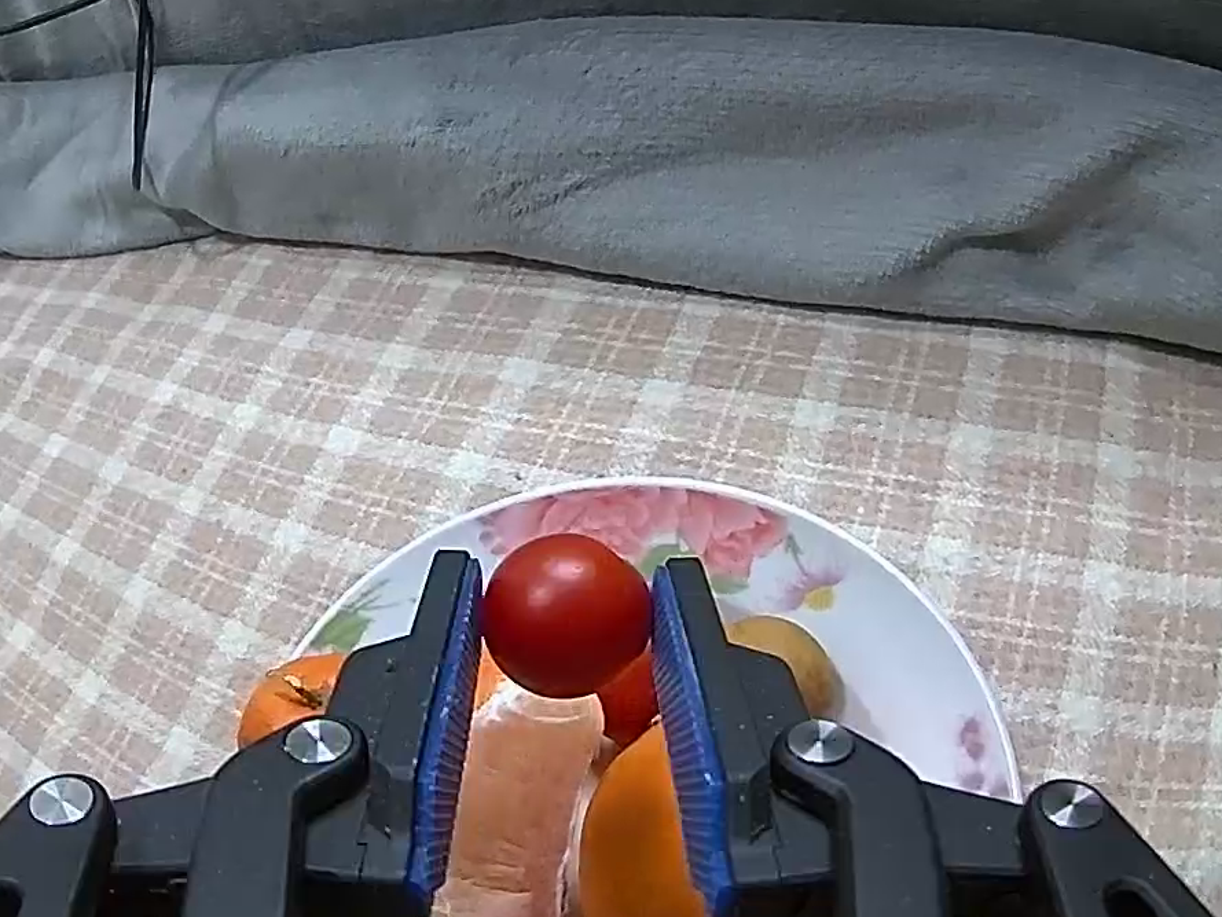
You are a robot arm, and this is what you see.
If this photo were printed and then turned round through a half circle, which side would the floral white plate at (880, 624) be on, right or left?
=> left
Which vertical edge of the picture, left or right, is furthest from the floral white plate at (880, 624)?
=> left
